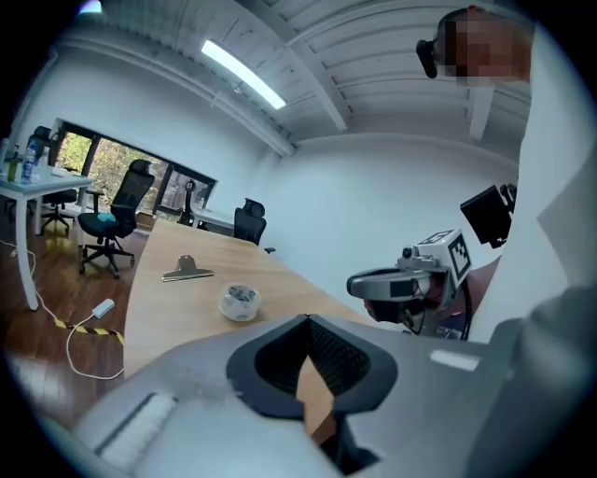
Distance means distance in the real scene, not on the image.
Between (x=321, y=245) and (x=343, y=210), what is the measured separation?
0.492m

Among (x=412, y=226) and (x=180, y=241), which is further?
(x=412, y=226)

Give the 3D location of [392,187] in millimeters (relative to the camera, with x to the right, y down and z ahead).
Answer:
(980, -589, 1310)

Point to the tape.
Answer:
(241, 300)

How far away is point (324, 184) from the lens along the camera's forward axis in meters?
1.842

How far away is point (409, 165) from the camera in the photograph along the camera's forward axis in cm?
121.3

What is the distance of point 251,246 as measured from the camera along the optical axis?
3.789ft

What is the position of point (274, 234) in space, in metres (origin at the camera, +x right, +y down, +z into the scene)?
(-0.420, -0.110, 2.205)

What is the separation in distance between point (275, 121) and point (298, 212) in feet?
6.954

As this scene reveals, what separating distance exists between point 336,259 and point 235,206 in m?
2.334

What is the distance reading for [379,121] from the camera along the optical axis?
1.391 metres

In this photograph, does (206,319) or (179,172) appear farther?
(179,172)

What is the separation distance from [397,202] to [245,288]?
1544mm

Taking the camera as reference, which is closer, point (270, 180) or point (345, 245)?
point (345, 245)

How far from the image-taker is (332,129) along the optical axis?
1848 millimetres

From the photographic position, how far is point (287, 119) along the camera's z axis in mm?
2181

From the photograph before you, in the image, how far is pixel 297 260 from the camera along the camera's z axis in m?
1.850

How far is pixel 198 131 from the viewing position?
6.007ft
